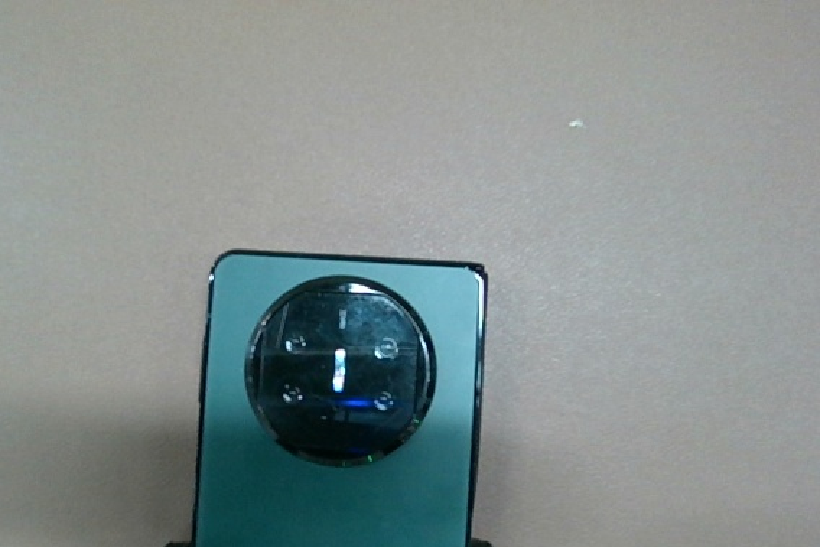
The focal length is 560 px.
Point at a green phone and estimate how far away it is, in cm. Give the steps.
Position in the image: (344, 374)
Edge pixels: (198, 470), (473, 486)
Apparent size = √((473 - 198)² + (486 - 470)²) = 275 px
Physical size ≈ 6.8 cm
Depth = focal length × physical size / apparent size = 560 × 6.8 / 275 = 13.8 cm
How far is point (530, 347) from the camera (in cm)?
15.3
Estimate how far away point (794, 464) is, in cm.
15.3
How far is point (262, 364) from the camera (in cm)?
13.7
